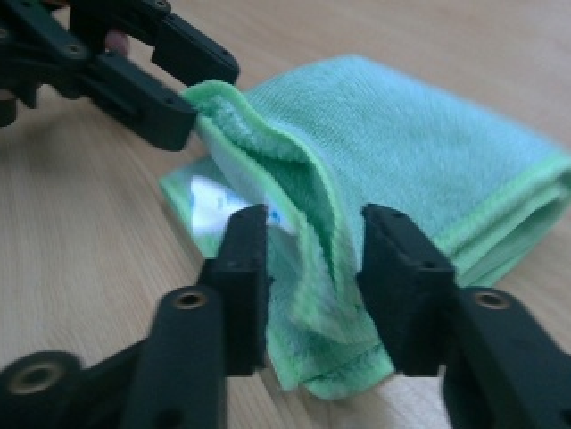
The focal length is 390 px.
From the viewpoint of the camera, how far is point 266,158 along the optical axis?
144mm

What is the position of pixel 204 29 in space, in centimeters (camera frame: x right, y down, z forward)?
(-6.9, -15.7, 32.8)

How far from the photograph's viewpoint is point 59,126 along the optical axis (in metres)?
0.251

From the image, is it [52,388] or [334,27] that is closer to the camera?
[52,388]

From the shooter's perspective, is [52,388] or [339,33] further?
[339,33]

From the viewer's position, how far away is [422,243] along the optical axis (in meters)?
0.079

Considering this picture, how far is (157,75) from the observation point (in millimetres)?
281

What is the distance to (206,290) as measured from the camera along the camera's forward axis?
70 millimetres

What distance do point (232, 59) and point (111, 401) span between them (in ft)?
0.529

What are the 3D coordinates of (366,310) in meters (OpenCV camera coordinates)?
(0.019, 0.023, 0.093)

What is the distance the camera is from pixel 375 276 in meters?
0.088

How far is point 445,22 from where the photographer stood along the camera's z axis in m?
0.280

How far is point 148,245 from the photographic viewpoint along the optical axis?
0.560ft

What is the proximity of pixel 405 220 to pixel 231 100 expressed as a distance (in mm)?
91

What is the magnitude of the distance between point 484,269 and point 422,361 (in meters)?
0.071

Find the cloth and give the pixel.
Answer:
(423, 142)

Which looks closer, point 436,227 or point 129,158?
point 436,227
